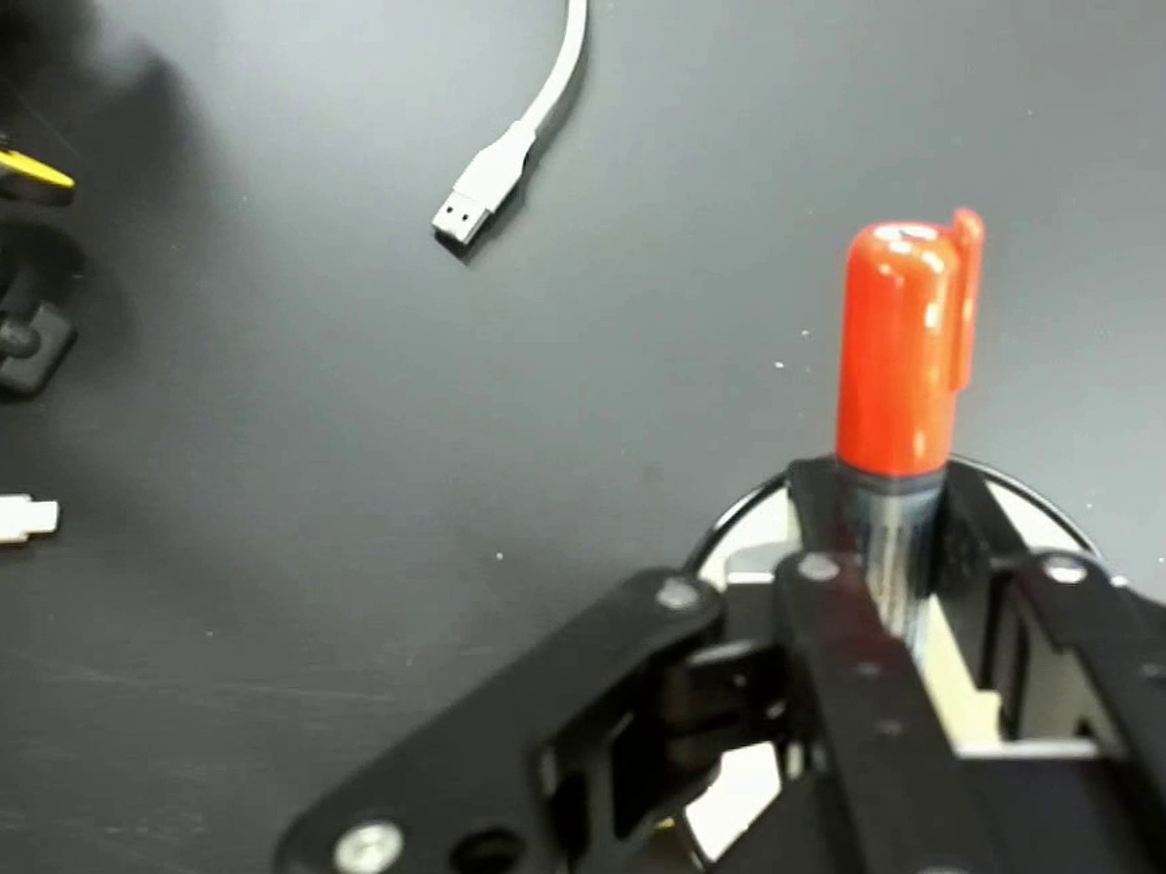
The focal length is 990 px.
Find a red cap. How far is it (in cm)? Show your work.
Location: (913, 268)
Opposite edges: (893, 475), (918, 225)
Apparent size = sqrt((918 - 893)^2 + (475 - 225)^2) = 251 px
Actual size ≈ 3.8 cm
Distance from the camera = focal length * actual size / apparent size = 990 * 3.8 / 251 = 15.0 cm
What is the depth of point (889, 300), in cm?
14.2
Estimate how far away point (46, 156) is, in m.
0.279
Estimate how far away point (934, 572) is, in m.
0.163
